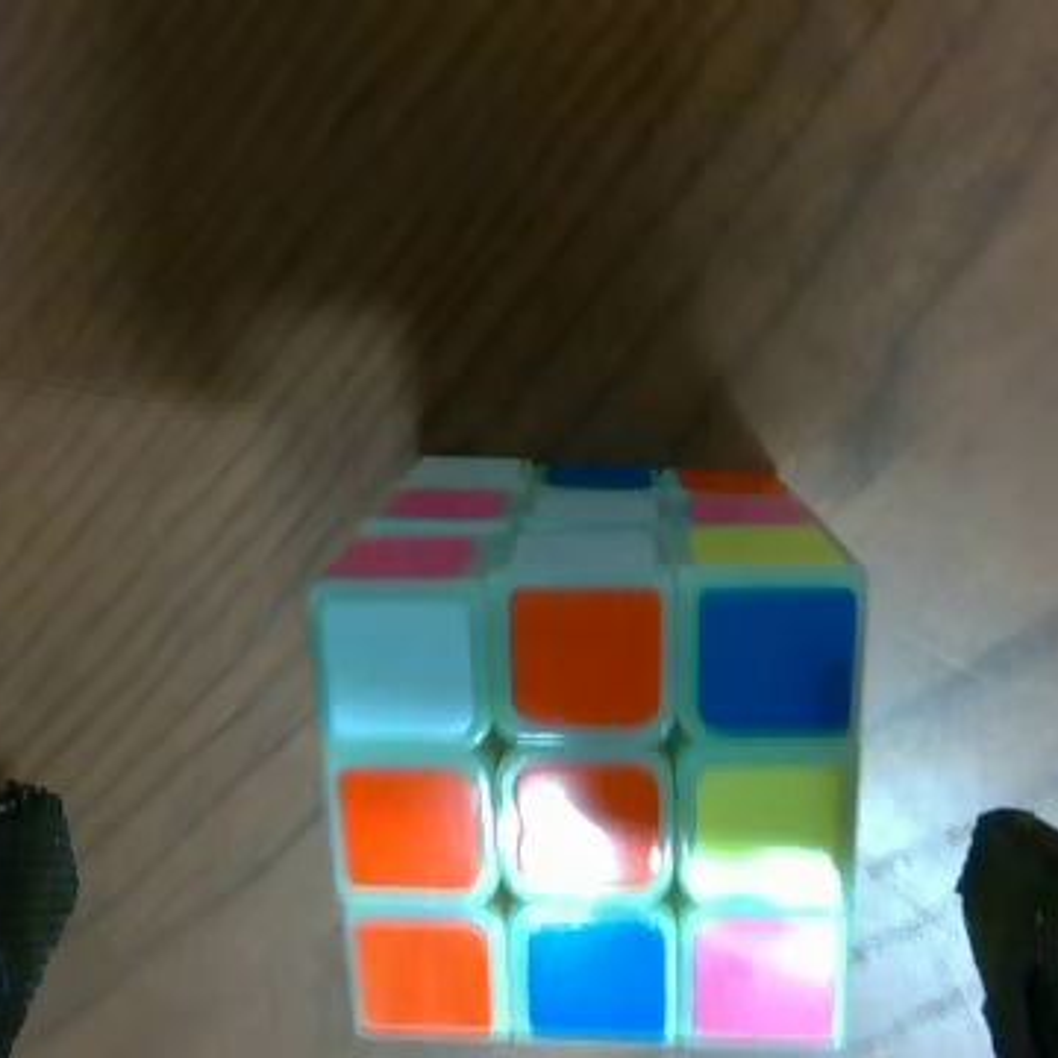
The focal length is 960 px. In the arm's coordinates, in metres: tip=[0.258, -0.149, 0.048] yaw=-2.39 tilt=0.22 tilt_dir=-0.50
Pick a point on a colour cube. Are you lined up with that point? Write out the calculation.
Colour cube: pixel (586, 621)
Spot straight below the gripper: (510, 847)
Offset right in the picture ~ 0.007 m
Offset up in the picture ~ 0.025 m
Picture right, in the arm's axes = (cos(yaw), sin(yaw)) = (cos(-2.39), sin(-2.39)) = (-0.731, -0.683)
Picture up, in the arm's axes = (-sin(yaw), cos(yaw)) = (0.683, -0.731)
Move = offset right * picture right + offset up * picture up = 0.007 * (-0.731, -0.683) + 0.025 * (0.683, -0.731) = (0.012, -0.023) m
Target = tip + move = (0.258, -0.149) + (0.012, -0.023) = (0.270, -0.172) m
Distance to move = sqrt(0.012**2 + (-0.023)**2) = 0.026 m
Lined up (within 0.02 m)? 0.026 >= 0.02, so no
